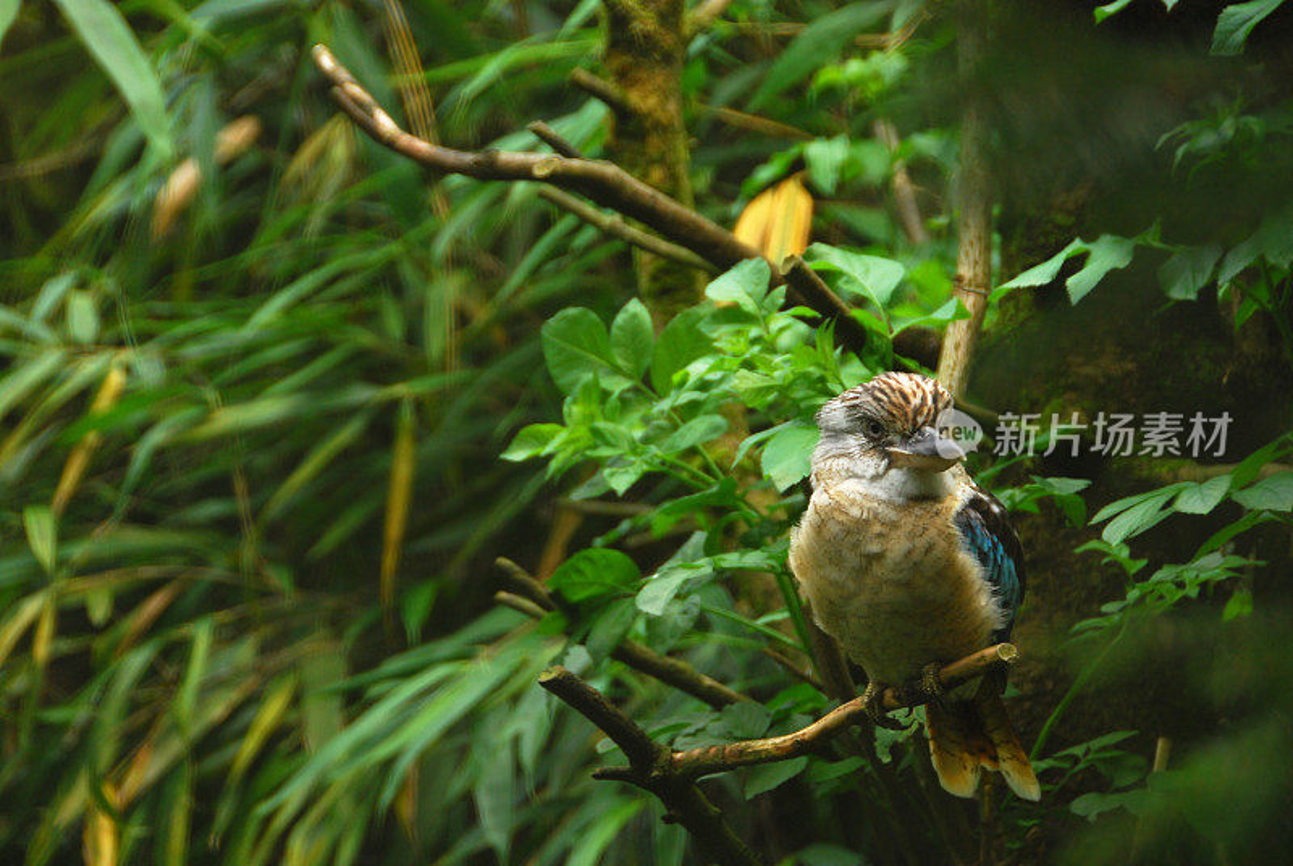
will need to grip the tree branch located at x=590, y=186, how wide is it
0.03 meters
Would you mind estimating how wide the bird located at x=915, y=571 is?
0.16 meters
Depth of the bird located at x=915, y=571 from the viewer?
1.28 meters
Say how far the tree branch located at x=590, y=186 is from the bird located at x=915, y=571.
0.42 meters
